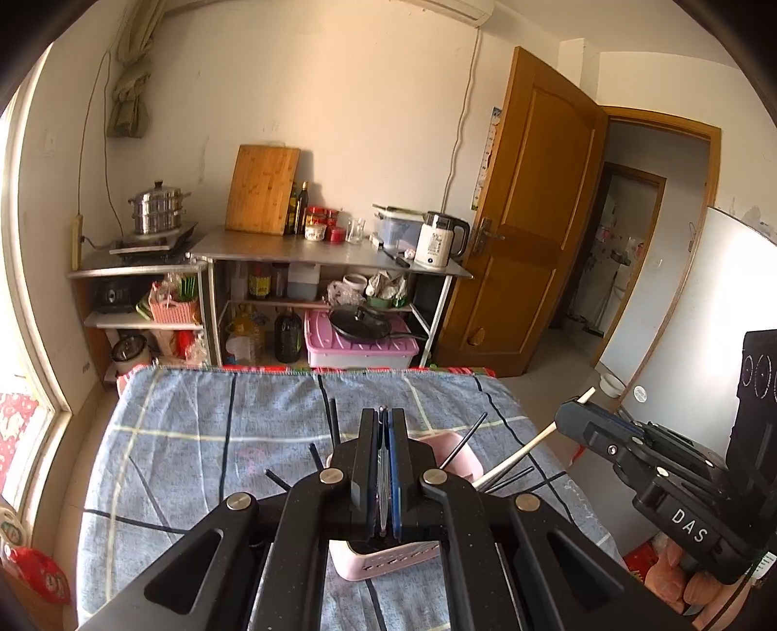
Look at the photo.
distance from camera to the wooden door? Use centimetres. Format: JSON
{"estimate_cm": 133.7}
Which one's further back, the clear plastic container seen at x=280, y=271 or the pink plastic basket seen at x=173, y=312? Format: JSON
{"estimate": "clear plastic container"}
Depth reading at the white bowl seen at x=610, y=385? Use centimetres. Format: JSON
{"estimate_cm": 204.0}
